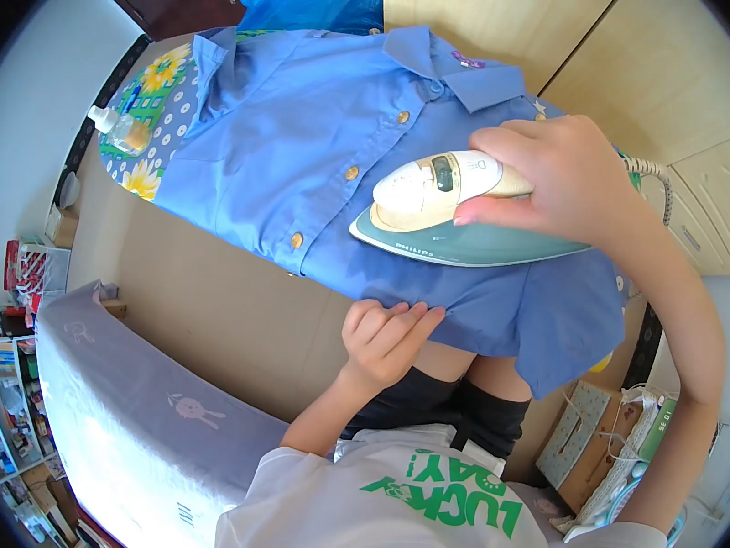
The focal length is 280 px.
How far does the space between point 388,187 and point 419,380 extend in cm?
31.5

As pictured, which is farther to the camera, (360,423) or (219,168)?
(360,423)

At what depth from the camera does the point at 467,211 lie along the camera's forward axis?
0.513 feet

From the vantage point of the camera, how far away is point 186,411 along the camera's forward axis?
0.503m

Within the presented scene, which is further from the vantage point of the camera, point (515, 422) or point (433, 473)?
point (515, 422)

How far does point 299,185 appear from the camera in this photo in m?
0.261

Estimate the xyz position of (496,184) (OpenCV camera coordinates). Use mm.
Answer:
(77, -53, 146)

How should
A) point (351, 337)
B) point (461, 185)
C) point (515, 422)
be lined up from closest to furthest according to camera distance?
point (461, 185) → point (351, 337) → point (515, 422)

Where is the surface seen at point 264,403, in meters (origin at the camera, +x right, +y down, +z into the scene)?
(-0.332, 0.422, 0.814)

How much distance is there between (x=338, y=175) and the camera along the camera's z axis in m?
0.262

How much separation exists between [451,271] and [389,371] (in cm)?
10.7

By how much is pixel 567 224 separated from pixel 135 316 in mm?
1282

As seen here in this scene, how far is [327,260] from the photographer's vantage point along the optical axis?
0.862ft

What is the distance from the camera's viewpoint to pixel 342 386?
30.1 cm

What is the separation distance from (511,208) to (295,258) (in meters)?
0.194

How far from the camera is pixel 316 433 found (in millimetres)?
323

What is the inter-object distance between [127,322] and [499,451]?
1.324 meters

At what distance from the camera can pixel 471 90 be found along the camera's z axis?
237mm

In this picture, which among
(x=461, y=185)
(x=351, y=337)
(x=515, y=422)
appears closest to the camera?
(x=461, y=185)

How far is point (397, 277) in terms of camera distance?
257 mm

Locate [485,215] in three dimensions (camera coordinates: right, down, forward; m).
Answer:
(0.070, -0.035, 0.151)

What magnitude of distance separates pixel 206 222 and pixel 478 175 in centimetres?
27.0
